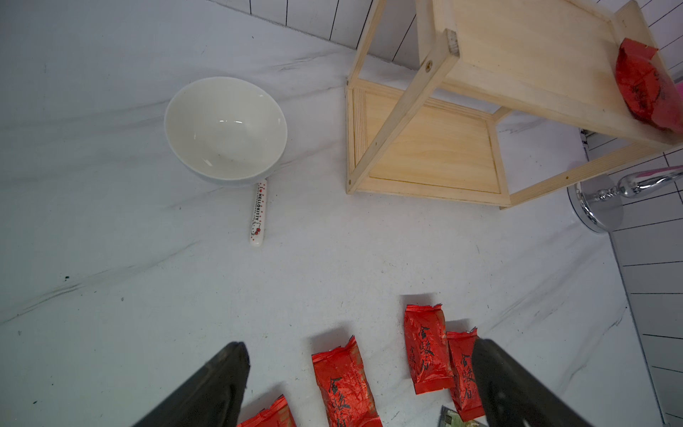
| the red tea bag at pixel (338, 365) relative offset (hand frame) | Left 17 millimetres, down 173 millimetres and forward 105 millimetres. |
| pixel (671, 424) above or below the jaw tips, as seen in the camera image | Below. |
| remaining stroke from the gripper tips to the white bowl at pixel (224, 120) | 253 millimetres. |
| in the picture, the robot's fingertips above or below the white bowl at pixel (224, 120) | Below. |
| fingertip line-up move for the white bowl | Left 160 millimetres and up 51 millimetres. |
